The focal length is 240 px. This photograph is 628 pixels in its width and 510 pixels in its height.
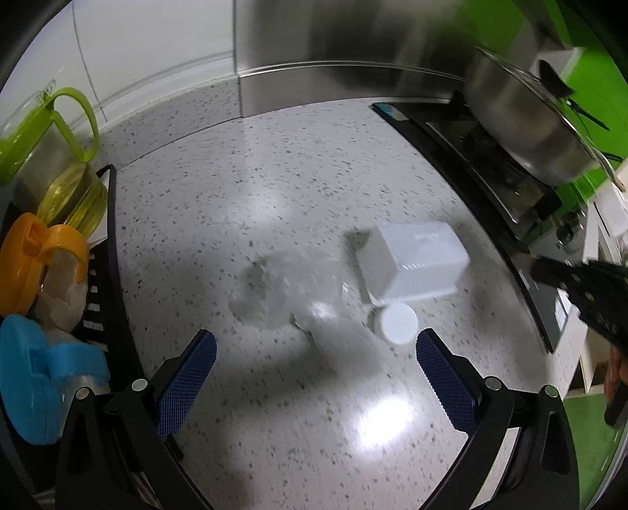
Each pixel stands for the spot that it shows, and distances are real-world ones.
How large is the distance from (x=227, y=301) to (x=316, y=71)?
0.941 feet

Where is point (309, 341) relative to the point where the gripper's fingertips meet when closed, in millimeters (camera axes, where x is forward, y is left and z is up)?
(30, 5, -17)

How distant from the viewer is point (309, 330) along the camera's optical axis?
158mm

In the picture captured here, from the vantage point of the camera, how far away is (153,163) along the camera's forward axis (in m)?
0.206

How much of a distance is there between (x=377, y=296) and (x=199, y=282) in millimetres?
130

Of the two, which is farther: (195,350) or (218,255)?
(218,255)

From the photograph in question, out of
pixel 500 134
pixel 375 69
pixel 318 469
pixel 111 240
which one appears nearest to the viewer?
pixel 318 469

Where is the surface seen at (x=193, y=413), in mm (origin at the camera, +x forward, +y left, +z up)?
(128, 85, -102)

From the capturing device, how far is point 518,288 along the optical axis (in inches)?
8.03

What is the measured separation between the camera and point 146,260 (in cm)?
16.5

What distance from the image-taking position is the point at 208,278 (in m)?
0.168

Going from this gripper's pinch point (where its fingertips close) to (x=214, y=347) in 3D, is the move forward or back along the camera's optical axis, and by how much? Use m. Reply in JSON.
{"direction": "back", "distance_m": 0.026}

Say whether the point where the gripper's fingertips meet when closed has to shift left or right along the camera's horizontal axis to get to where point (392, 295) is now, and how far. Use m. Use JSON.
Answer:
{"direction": "right", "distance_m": 0.053}

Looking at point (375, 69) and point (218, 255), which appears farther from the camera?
point (375, 69)

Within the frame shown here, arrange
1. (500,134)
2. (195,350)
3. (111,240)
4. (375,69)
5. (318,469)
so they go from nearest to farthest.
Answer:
(195,350)
(318,469)
(111,240)
(500,134)
(375,69)

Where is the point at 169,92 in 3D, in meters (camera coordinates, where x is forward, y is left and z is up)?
(0.171, 0.156, 0.185)

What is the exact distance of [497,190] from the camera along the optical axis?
246 millimetres

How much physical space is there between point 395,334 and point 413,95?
0.419m

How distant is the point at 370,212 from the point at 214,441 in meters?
0.225

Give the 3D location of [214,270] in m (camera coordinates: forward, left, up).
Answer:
(0.171, 0.077, -0.004)

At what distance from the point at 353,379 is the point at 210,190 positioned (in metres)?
0.198

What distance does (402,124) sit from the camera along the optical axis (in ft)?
0.908

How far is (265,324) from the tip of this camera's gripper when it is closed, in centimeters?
4.7

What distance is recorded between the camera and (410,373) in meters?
0.159

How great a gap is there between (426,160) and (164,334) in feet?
1.077

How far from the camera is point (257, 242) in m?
0.185
